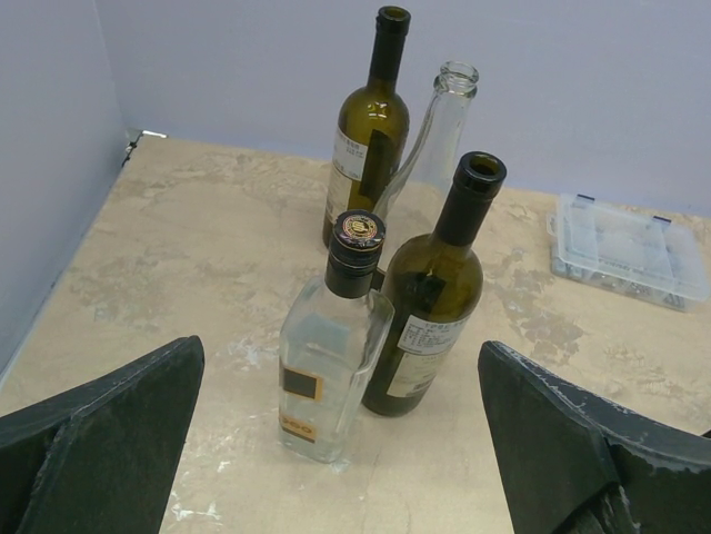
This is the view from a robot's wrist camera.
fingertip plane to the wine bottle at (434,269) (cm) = 15
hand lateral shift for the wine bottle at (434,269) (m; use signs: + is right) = +0.06
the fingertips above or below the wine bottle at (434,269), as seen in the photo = below
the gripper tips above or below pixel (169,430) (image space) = above
